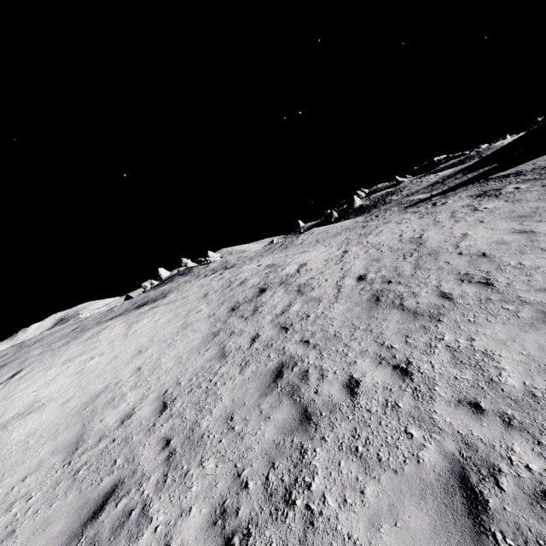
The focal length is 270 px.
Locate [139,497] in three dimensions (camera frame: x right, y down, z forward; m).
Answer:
(-2.34, 3.94, 4.79)

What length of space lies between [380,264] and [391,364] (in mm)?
6955

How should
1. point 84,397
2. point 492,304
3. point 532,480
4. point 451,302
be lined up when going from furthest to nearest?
1. point 84,397
2. point 451,302
3. point 492,304
4. point 532,480

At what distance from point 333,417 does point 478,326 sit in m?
3.82

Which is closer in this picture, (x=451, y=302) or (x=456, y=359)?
(x=456, y=359)

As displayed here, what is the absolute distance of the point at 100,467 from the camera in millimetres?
5742

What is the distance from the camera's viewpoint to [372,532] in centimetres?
326

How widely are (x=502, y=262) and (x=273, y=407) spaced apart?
802 cm

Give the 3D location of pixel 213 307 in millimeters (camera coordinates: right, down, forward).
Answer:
(-2998, 1747, 13805)

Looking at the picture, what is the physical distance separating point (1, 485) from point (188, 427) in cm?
428

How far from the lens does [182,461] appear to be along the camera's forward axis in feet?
17.1

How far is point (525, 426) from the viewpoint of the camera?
3.77 meters

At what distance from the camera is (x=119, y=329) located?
534 inches

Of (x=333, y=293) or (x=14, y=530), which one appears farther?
(x=333, y=293)

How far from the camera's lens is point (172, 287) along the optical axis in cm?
3114

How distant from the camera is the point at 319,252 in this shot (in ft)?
65.9

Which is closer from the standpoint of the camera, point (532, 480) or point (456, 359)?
point (532, 480)

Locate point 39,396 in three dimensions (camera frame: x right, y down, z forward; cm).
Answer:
(-783, 413, 916)

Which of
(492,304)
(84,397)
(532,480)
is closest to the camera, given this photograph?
(532,480)

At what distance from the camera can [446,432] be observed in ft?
13.3

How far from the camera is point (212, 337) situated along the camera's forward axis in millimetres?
10188

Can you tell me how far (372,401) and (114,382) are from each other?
316 inches

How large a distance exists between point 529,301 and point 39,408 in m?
13.8
